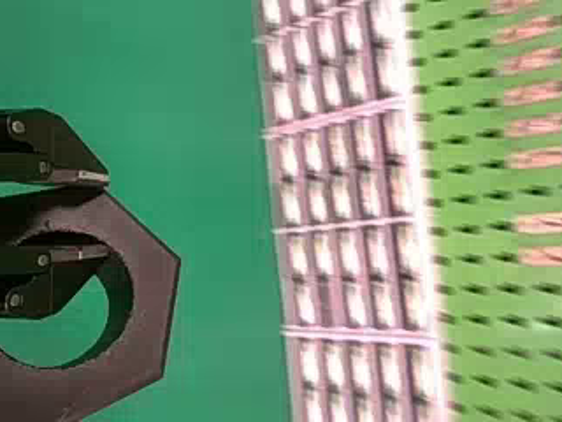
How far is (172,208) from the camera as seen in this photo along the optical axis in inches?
17.08

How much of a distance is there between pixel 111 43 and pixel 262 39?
0.327 metres

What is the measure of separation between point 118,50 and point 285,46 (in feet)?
1.033

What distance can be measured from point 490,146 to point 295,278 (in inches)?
14.93

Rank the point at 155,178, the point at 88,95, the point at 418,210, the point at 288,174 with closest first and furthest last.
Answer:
the point at 88,95, the point at 155,178, the point at 418,210, the point at 288,174

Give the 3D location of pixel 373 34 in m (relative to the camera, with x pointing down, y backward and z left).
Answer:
(-0.257, -0.561, -0.133)

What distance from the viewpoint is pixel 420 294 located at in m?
0.538

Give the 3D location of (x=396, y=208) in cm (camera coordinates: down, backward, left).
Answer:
(-0.4, -55.1, -16.3)

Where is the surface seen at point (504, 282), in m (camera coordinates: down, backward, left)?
(0.114, -0.619, -0.355)

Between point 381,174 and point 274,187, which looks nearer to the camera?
point 381,174

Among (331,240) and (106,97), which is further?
(331,240)

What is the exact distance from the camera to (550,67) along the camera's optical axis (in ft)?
1.932

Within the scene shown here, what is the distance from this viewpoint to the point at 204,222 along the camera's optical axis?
1.583 ft

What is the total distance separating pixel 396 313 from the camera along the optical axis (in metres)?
0.552

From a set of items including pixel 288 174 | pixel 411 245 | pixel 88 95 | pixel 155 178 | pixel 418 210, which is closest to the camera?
pixel 88 95

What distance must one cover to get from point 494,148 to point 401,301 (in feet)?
0.968

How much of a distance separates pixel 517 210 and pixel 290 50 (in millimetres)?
440

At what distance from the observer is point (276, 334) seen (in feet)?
1.991

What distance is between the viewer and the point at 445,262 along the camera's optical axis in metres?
0.661

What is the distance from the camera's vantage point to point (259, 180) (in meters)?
0.614

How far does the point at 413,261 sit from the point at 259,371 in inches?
10.87

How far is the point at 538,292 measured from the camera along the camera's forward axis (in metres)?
0.598
